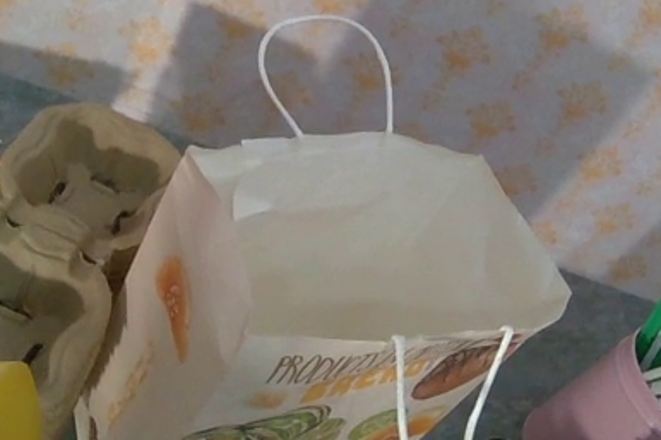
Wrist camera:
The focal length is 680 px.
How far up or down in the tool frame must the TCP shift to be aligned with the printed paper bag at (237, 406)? 16.2 cm down
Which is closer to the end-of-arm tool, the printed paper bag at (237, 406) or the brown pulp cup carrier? The printed paper bag
